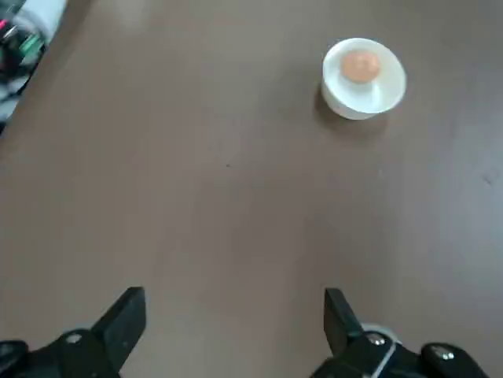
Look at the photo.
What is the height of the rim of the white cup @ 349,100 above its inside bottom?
About 1.8in.
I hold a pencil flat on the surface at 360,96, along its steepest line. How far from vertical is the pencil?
About 87°.
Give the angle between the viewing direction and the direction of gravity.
About 15°.
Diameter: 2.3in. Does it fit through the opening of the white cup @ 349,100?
Yep.
